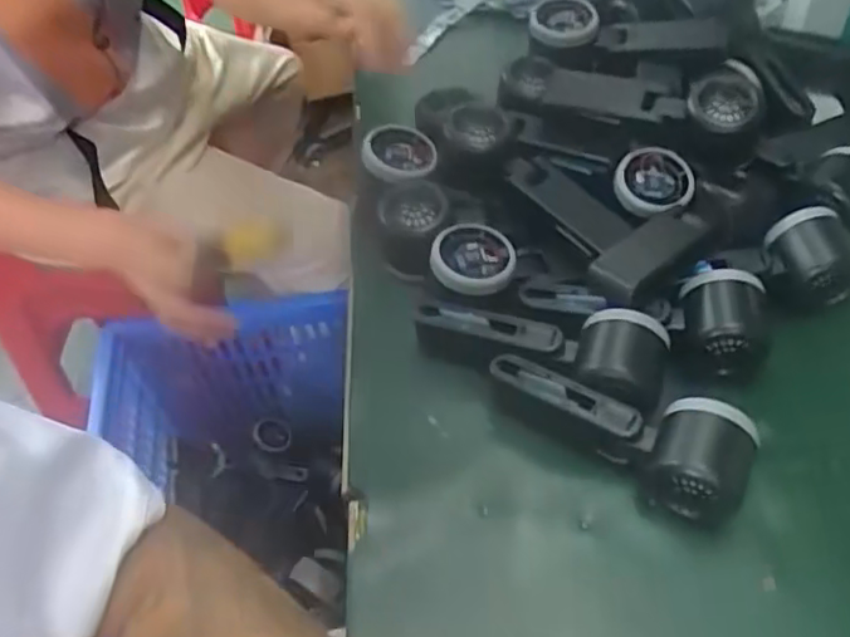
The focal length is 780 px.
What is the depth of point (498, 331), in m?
0.498
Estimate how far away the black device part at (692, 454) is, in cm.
45.7
